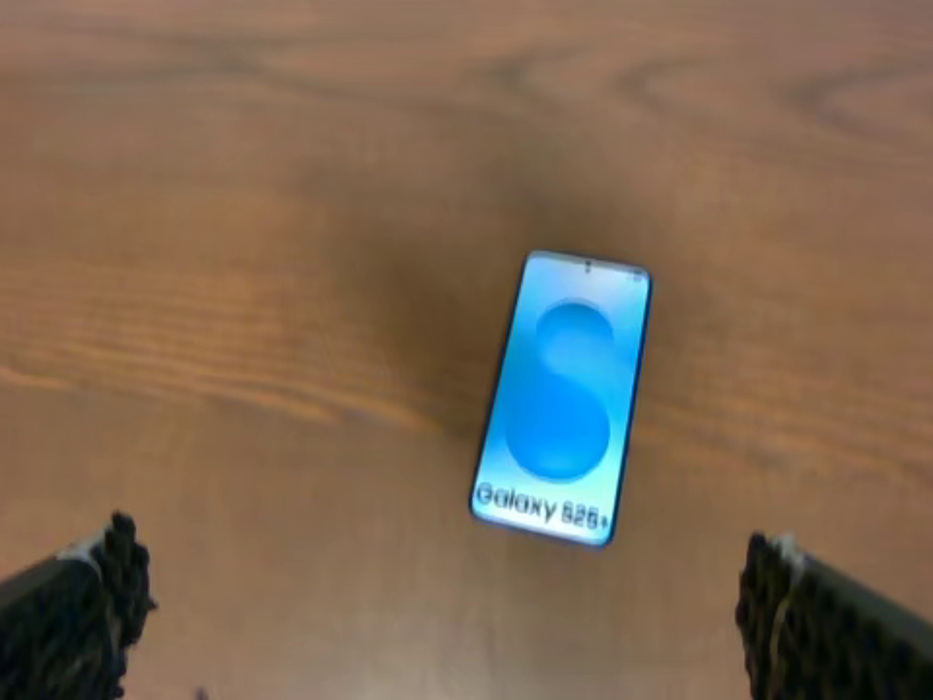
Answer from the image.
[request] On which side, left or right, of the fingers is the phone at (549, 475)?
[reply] right
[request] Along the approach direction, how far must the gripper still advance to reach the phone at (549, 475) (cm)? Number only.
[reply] 19.5
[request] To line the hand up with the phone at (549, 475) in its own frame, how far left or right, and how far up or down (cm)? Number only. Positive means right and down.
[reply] (5.2, 13.0)
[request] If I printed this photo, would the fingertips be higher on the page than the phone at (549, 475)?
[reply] no
